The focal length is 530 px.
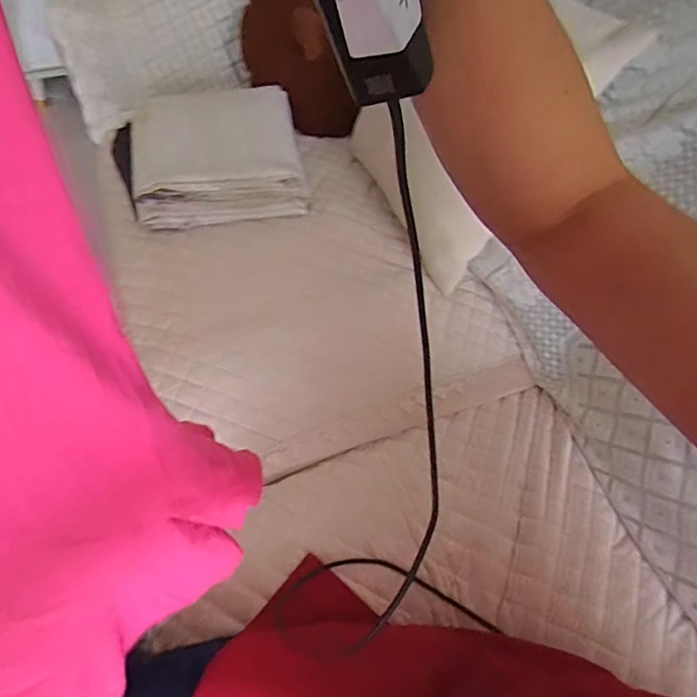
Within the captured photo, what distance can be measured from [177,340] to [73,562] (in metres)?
0.488

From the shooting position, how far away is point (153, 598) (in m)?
0.417

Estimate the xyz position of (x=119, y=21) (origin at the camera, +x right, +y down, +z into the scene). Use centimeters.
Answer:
(-44.9, -64.2, 103.3)

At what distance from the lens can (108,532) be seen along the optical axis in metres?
0.308

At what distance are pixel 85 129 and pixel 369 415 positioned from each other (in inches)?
36.79

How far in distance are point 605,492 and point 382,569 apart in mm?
293

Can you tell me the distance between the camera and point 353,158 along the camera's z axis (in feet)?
3.283

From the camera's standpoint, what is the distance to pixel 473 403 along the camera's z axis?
0.745 meters

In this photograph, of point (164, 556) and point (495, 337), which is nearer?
point (164, 556)

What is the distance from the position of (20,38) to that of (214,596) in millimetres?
1126

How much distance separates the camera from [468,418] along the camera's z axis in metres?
0.731

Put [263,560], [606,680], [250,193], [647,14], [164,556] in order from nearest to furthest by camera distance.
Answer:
[164,556], [606,680], [263,560], [647,14], [250,193]

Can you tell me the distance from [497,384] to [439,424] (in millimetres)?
126

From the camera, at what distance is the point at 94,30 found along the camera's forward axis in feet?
3.373

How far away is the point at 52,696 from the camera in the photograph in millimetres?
332

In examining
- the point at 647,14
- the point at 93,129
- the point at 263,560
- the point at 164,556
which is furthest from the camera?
the point at 93,129

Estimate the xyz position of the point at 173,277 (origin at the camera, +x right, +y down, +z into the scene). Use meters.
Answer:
(-0.281, -0.114, 0.845)

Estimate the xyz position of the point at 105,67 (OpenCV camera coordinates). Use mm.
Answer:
(-495, -572, 1069)

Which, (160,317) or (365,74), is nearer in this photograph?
(365,74)

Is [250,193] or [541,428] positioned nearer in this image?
[541,428]

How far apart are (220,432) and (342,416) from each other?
0.160 m

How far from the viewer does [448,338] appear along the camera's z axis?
0.778 metres

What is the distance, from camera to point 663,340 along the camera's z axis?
252 millimetres
